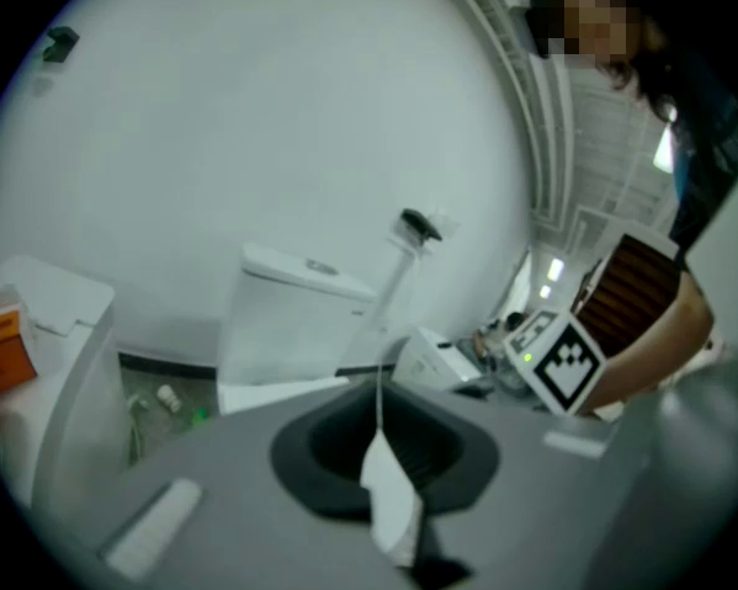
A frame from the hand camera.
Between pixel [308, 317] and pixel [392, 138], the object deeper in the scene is pixel [392, 138].
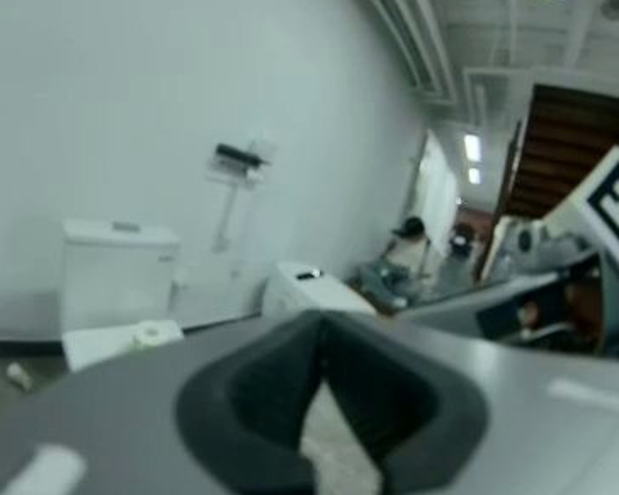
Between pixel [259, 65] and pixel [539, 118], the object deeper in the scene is pixel [539, 118].
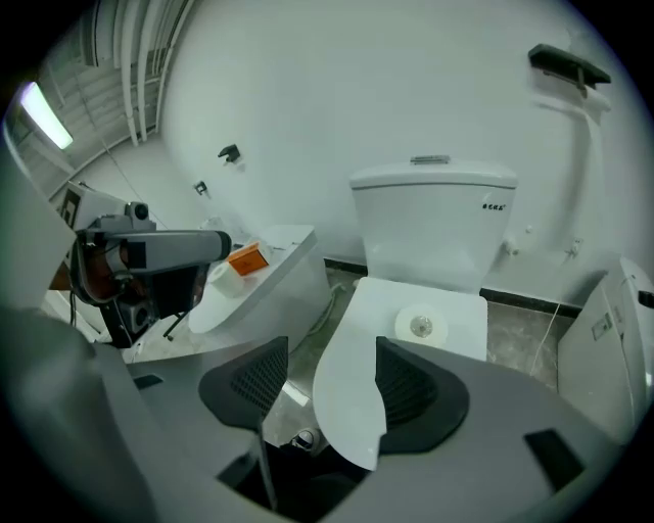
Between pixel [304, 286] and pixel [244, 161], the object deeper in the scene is pixel [244, 161].
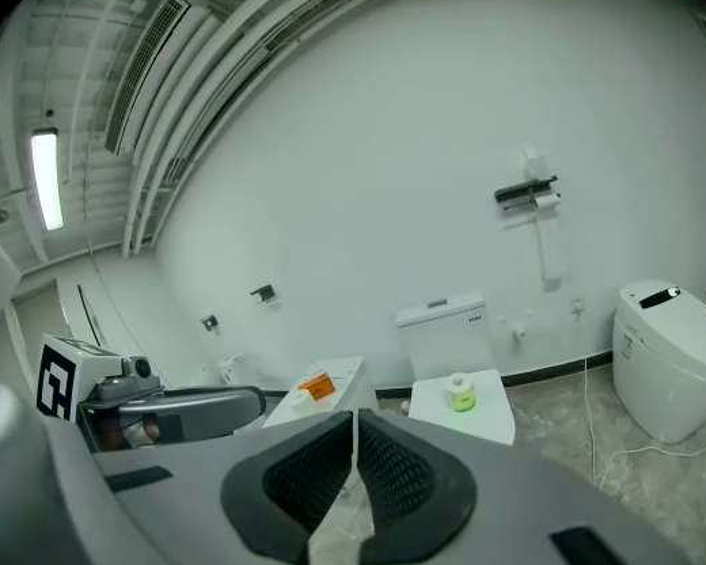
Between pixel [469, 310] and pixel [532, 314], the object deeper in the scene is pixel [532, 314].
